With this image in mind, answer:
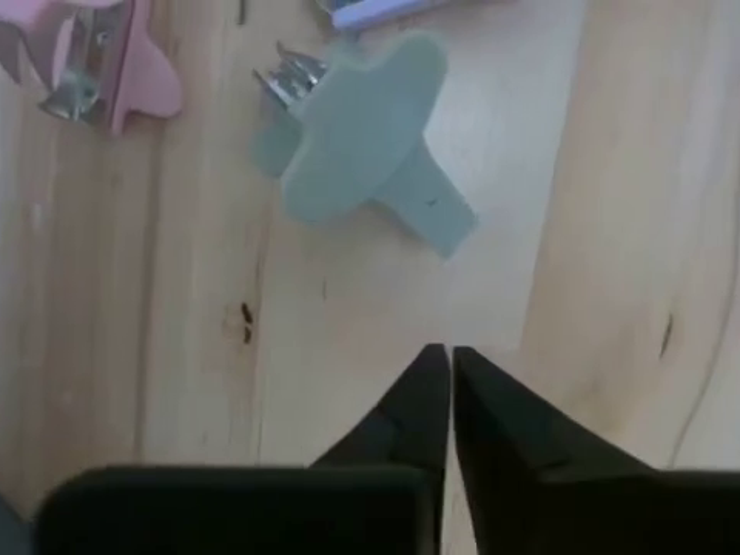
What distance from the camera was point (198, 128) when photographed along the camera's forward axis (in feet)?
0.397

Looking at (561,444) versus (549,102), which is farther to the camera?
(549,102)

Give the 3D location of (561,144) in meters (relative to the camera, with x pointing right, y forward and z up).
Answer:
(0.050, 0.128, 0.035)

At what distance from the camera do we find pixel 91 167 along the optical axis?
0.121 meters

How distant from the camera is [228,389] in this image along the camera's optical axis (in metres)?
0.132

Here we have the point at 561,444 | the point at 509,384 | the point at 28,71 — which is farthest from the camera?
the point at 28,71

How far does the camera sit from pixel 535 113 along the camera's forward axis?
0.127 meters

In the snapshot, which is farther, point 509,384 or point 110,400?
point 110,400

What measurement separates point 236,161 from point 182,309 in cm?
3.9

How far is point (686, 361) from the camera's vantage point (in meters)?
0.142

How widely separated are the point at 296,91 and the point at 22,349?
9.0 centimetres

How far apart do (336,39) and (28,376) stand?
0.110m

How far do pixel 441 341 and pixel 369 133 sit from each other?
0.186 ft

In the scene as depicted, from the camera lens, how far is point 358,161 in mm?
121

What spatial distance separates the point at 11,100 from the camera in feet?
0.385

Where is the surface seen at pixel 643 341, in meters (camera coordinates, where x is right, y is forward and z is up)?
(0.079, 0.140, -0.018)

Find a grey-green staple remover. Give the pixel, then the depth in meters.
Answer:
(358,130), 0.120 meters

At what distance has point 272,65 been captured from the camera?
120 millimetres
